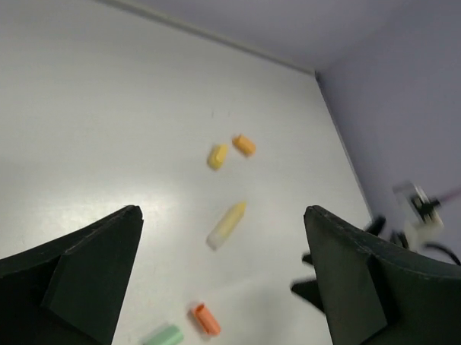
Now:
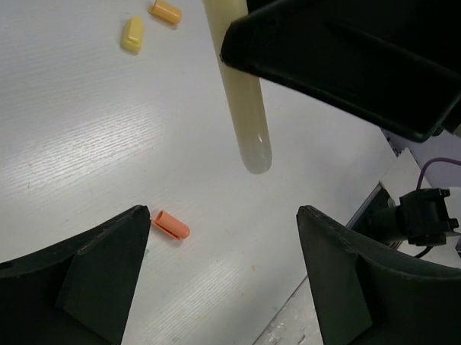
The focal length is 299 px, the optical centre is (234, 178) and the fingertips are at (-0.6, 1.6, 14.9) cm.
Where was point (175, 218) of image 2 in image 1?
[211, 315]
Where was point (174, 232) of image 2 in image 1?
[208, 326]
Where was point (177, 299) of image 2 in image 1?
out of view
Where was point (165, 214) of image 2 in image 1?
[205, 309]
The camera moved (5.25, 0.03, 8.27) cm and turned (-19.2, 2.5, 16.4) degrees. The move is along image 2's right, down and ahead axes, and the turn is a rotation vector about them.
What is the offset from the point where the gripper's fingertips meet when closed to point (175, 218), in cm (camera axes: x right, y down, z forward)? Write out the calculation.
Same point in image 1: (211, 315)
Lens distortion: small
Corrected for the turn = (211, 315) rotated by (19.2, -2.5, -16.4) degrees = (223, 210)
Parallax in x = 223 − 175 = 48 px
Pixels from centre = 223 − 234 = -11 px
Depth = (focal length × move right − pixels from centre × move ahead) ÷ parallax = (299 × 5.25 − (-11) × 8.27) ÷ 48 = (1569.75 − (-90.97)) ÷ 48 = 1660.72 ÷ 48 = 34.6 cm
Right of the camera = (x − centre x) × depth ÷ focal length = (175 − 234) × 34.6 ÷ 299 = -6.8 cm
Down from the camera = (y − centre y) × depth ÷ focal length = (218 − 178) × 34.6 ÷ 299 = 4.6 cm
Offset = (right, down, depth) − fingertips = (-6.8, 4.6, 34.6) − (-0.6, 1.6, 14.9) = (-6.2, 3.0, 19.7) cm
Between the fingers? no
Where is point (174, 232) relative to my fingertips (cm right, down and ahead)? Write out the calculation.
Same point in image 1: (208, 326)
Lens distortion: small
Corrected for the turn = (208, 326) rotated by (19.2, -2.5, -16.4) degrees = (223, 220)
Parallax in x = 223 − 174 = 49 px
Pixels from centre = 223 − 234 = -11 px
Depth = (focal length × move right − pixels from centre × move ahead) ÷ parallax = (299 × 5.25 − (-11) × 8.27) ÷ 49 = (1569.75 − (-90.97)) ÷ 49 = 1660.72 ÷ 49 = 33.9 cm
Right of the camera = (x − centre x) × depth ÷ focal length = (174 − 234) × 33.9 ÷ 299 = -6.8 cm
Down from the camera = (y − centre y) × depth ÷ focal length = (232 − 178) × 33.9 ÷ 299 = 6.1 cm
Offset = (right, down, depth) − fingertips = (-6.8, 6.1, 33.9) − (-0.6, 1.6, 14.9) = (-6.2, 4.5, 19.0) cm
Between the fingers? no
